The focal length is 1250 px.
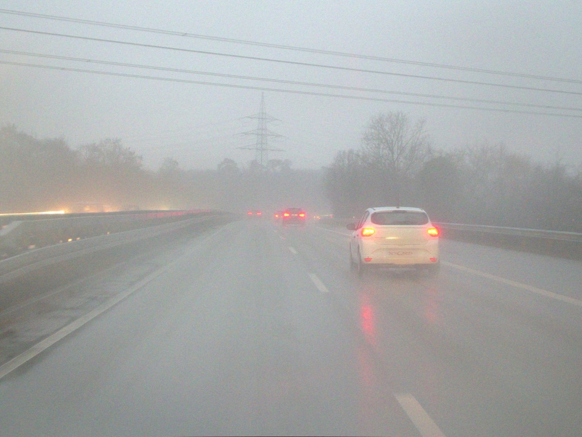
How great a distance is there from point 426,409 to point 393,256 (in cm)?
1582

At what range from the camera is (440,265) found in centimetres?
2514

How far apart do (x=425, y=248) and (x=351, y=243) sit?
1.49 metres

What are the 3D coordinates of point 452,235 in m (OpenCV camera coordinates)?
(3.25, 0.35, 25.14)

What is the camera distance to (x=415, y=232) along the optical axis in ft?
82.4

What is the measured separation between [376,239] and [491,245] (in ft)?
7.58

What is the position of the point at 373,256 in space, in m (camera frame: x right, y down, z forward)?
(1.66, 0.77, 25.31)

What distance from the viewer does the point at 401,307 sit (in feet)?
82.4

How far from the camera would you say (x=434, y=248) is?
82.5ft

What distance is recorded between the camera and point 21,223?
24.1 m

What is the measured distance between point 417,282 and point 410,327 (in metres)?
0.93

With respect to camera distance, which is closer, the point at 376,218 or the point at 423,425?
the point at 423,425

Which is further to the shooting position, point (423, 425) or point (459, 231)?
point (459, 231)

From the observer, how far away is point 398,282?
82.4 feet

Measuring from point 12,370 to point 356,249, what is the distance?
14.6 meters

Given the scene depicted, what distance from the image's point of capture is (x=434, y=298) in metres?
25.2

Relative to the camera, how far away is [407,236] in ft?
82.4

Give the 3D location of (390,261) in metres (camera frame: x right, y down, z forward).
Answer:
(2.01, 0.86, 25.22)

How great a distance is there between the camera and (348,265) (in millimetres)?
25288

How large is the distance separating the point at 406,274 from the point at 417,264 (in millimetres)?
299
